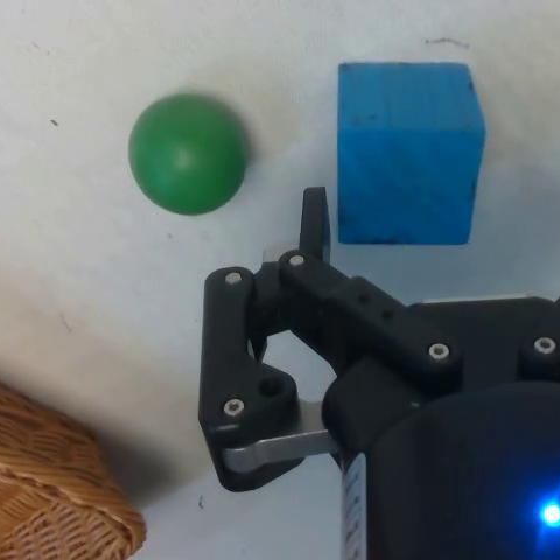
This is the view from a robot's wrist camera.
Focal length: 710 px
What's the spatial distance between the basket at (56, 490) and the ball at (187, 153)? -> 20.1 cm.
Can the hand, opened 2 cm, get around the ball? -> No.
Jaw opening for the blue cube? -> 4.9 cm.
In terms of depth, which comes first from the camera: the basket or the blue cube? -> The blue cube.
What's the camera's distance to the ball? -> 24.8 cm.
